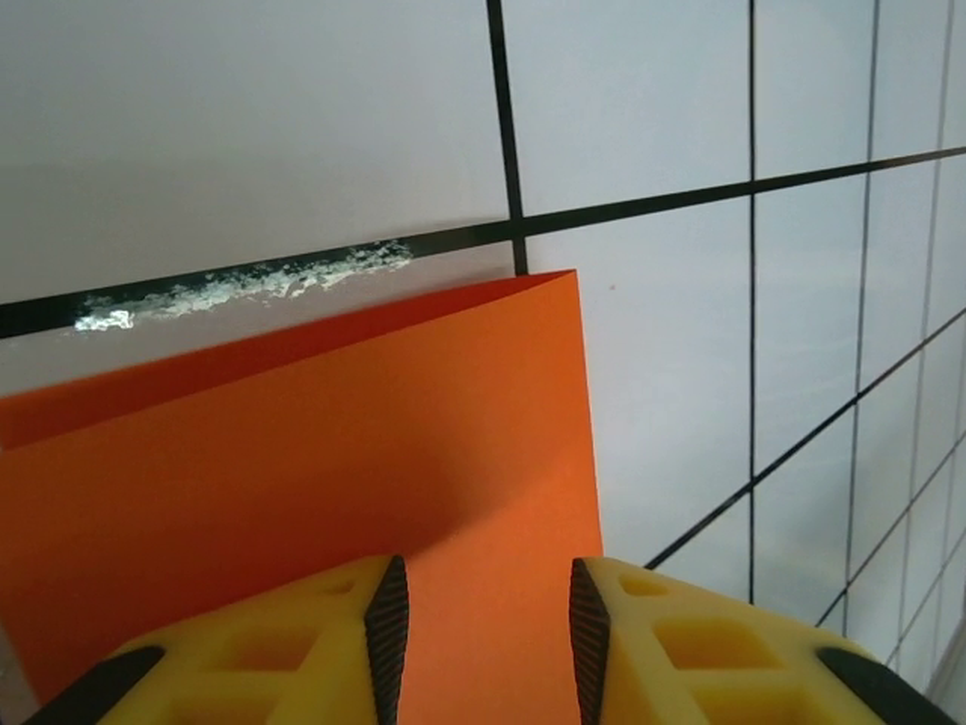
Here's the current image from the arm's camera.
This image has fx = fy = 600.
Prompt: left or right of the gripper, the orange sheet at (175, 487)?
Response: left

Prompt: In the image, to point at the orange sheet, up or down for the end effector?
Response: up

